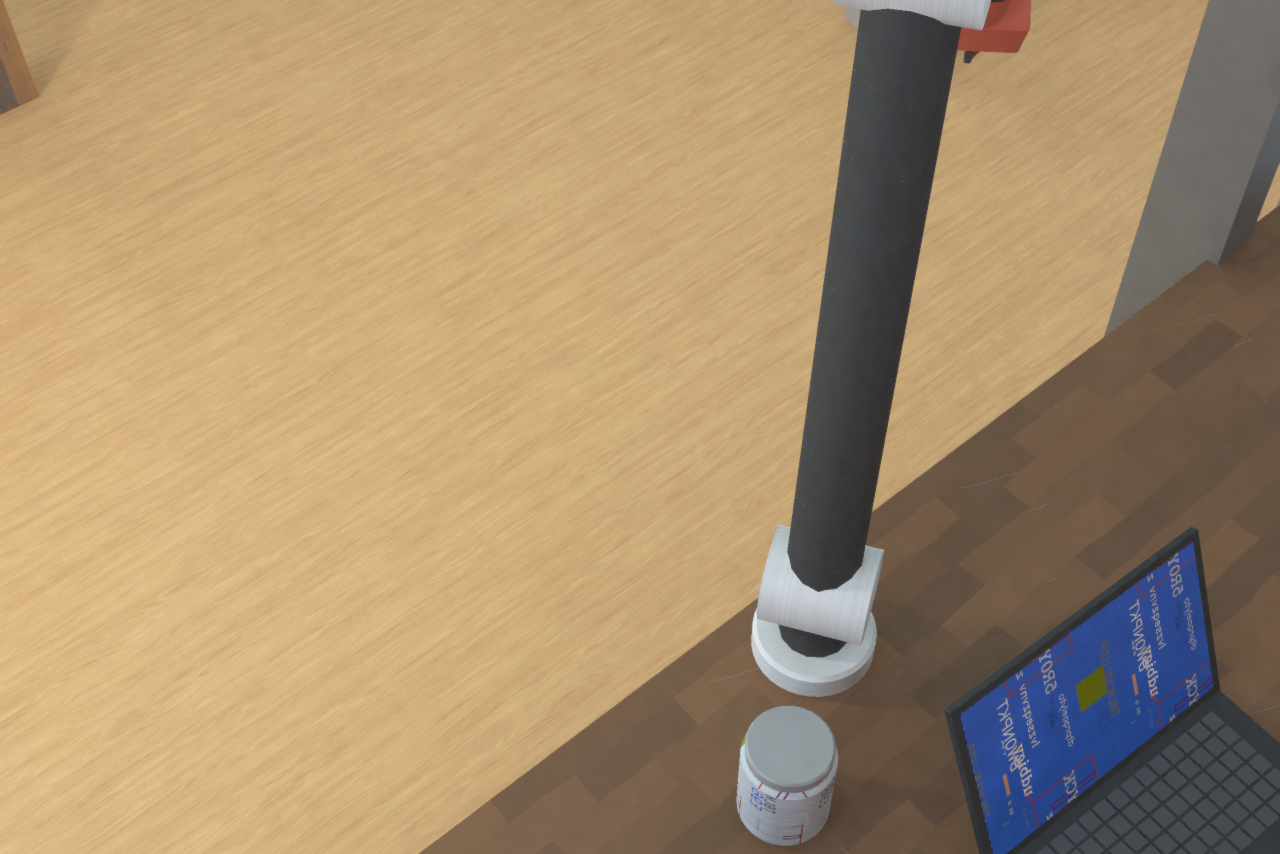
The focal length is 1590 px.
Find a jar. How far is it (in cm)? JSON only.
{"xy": [786, 775], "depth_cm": 138.8}
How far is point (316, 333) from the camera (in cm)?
288.6
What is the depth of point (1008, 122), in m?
3.244
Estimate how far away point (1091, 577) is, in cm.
165.8
